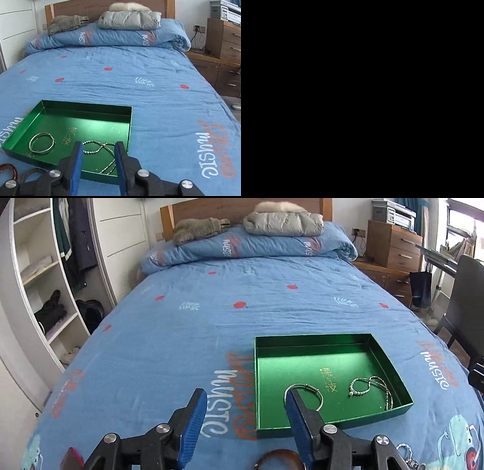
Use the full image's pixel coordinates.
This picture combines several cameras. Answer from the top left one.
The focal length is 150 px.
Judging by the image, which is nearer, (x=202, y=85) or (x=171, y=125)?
(x=171, y=125)

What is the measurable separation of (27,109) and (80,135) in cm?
25.2

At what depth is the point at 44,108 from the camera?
1.462 ft

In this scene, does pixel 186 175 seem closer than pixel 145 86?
Yes

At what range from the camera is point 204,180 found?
0.790 ft

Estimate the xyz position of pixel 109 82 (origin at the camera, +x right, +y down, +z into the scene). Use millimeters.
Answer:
(-46, -67, 624)

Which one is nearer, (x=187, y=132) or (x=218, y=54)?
(x=187, y=132)

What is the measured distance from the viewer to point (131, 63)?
0.823 m

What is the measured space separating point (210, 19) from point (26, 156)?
6.545ft

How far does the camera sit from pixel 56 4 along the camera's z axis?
56.70 inches

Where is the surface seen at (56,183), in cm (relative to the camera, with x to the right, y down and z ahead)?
(-3.4, 4.6, 6.4)

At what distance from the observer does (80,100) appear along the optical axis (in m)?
0.497

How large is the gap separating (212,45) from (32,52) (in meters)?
1.956

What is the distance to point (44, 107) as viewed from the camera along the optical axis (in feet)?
1.469

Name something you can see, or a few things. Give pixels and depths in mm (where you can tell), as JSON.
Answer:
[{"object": "silver bangle", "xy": [42, 144]}, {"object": "shallow green tray", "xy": [77, 105], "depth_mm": 430}, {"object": "beaded necklace", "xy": [101, 146]}, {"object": "bed", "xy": [161, 98], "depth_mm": 522}]

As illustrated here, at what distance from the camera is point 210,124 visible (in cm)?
39.7

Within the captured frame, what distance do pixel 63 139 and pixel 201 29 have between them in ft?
6.165

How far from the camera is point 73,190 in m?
0.064
